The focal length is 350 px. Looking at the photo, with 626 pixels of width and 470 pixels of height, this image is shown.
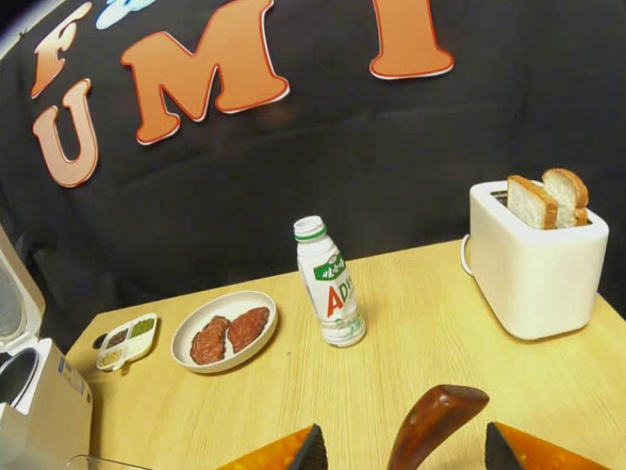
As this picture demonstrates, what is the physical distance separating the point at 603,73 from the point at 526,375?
75.7 centimetres

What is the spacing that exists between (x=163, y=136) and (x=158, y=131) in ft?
0.071

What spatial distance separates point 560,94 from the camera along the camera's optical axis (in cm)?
53.3

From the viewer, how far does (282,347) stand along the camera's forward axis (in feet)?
1.587

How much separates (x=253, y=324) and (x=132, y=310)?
49.2cm

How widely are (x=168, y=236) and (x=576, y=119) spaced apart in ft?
3.225

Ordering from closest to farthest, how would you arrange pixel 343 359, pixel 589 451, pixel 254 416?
pixel 589 451 < pixel 254 416 < pixel 343 359

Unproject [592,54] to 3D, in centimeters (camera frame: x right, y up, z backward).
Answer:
(55.9, 50.5, -47.1)

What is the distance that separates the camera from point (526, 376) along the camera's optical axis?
28.5 cm

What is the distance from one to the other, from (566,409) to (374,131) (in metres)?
0.612

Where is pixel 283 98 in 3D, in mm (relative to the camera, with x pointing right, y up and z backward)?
(-73, 307, -637)

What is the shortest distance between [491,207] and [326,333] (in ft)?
0.927

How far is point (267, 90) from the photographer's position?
63.3 cm

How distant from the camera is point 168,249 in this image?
2.674 ft

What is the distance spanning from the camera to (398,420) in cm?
29.5

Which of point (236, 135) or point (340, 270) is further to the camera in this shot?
point (236, 135)

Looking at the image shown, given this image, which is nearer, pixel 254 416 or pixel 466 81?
pixel 254 416

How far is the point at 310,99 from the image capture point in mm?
632

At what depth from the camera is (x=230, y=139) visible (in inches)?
26.88

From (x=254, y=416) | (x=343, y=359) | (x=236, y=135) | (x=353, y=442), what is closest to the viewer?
(x=353, y=442)

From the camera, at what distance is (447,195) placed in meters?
0.675

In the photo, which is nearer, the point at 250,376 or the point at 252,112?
the point at 250,376

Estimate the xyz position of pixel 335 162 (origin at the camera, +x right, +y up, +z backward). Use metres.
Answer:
(0.040, 0.166, -0.679)
